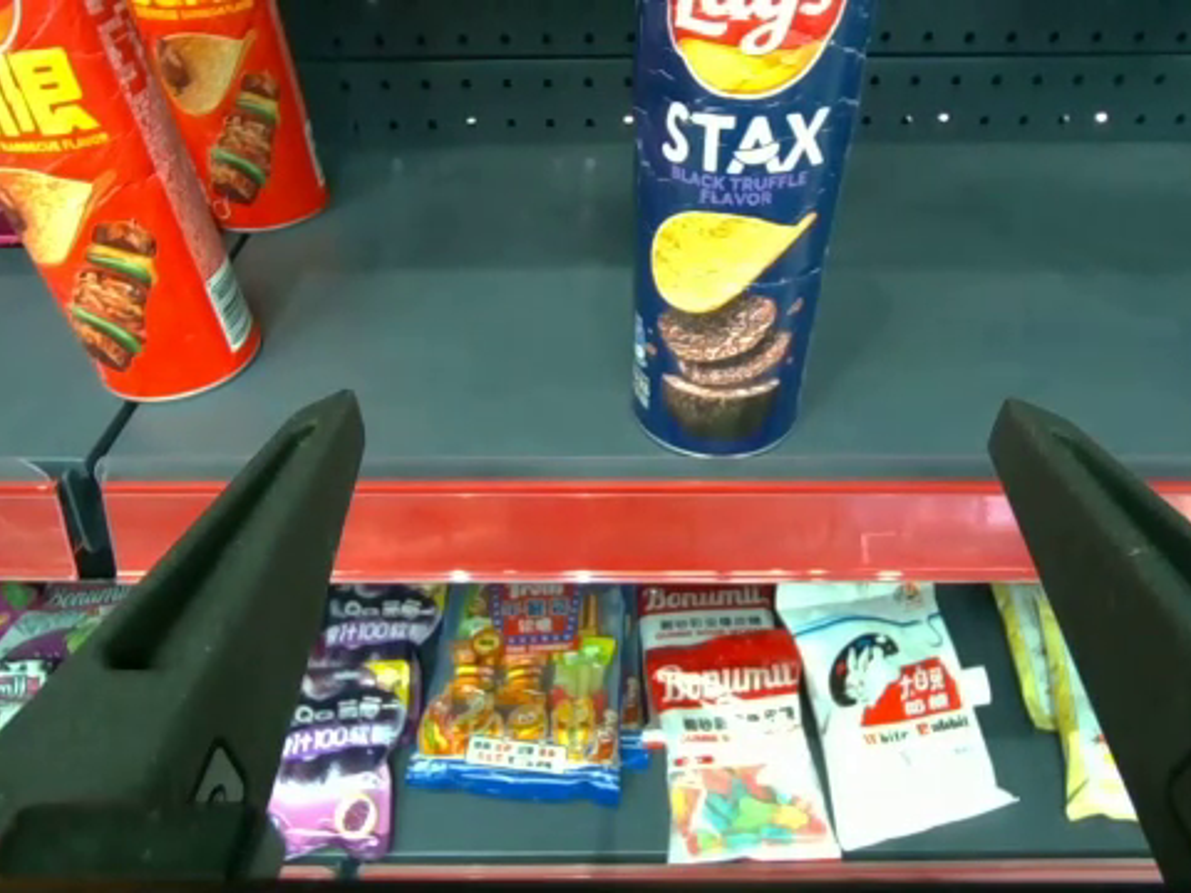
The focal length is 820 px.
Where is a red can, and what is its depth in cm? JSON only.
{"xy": [31, 65], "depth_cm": 24.9}
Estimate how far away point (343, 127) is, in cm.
50.4
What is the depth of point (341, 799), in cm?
60.8
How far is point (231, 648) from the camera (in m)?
0.080
